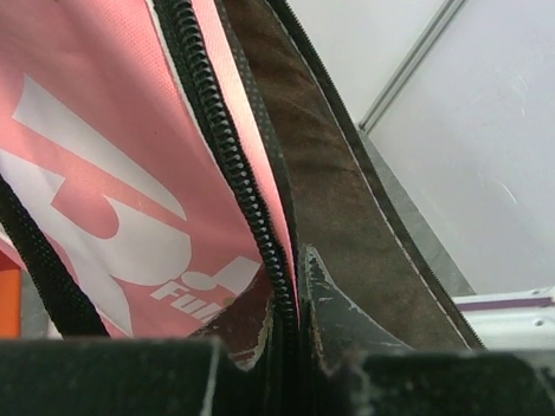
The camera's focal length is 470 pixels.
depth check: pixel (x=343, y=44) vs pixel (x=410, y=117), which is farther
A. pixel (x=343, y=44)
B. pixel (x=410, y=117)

B

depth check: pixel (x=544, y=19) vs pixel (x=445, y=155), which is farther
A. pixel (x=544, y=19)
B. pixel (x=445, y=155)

B

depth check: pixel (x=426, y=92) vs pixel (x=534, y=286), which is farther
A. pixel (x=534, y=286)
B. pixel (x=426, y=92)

B

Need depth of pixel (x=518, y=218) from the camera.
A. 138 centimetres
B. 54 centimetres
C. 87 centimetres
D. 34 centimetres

C

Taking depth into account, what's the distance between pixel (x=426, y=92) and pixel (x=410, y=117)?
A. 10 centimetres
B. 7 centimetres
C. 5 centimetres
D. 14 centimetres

B

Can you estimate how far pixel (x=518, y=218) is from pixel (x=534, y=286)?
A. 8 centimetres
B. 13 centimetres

B

